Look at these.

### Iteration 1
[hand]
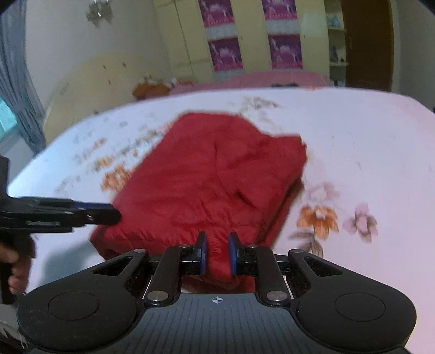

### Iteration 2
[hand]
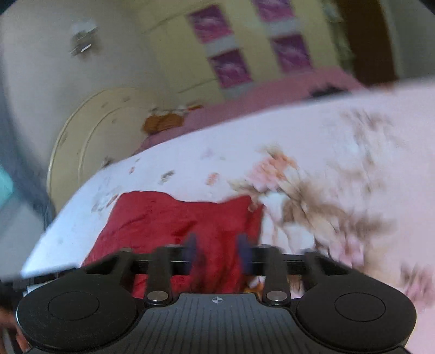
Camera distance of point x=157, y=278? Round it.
3 in

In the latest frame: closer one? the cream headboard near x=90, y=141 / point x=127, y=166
Point x=127, y=166

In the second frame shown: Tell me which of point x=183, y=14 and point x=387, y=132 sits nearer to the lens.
Point x=387, y=132

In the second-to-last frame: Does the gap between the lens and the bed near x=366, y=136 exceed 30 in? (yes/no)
No

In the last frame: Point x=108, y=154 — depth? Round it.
54 in

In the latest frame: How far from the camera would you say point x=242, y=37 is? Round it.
73 in

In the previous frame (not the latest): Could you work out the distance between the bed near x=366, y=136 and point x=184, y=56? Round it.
106 in

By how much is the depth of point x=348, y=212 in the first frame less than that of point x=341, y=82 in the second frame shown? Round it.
37 in

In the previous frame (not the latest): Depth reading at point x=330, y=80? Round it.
89 in

